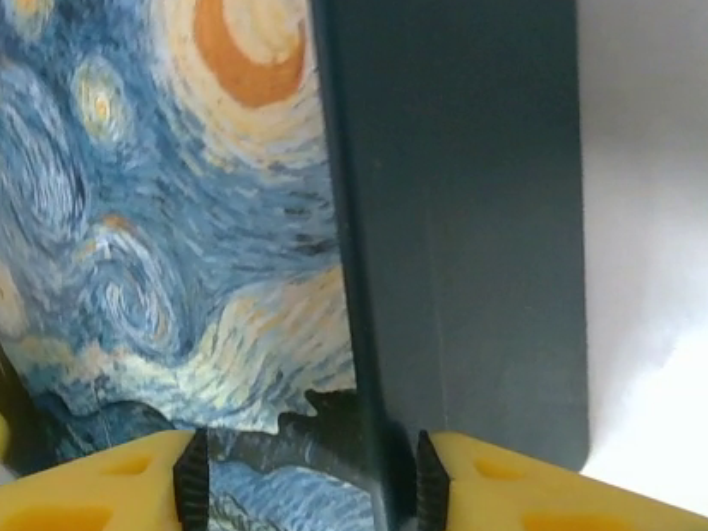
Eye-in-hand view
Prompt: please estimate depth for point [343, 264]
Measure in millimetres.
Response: I'd say 84mm.

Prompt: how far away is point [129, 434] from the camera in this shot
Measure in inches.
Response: Roughly 5.2in.

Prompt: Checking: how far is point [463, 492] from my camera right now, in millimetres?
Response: It's 76mm away.

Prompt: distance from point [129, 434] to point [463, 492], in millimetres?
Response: About 81mm.

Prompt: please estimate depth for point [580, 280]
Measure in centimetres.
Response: Approximately 14.3cm.

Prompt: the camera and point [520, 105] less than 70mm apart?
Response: no

